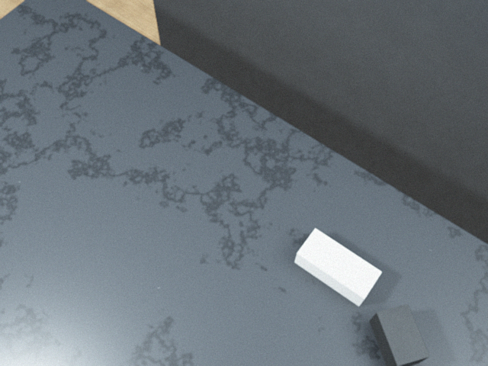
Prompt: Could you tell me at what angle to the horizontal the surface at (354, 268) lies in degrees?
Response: 0

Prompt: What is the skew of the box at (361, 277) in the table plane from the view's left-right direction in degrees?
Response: 36

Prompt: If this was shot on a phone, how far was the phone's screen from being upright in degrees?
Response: 62

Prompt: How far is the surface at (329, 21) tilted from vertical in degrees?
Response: 0

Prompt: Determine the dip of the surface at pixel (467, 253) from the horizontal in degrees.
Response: 0

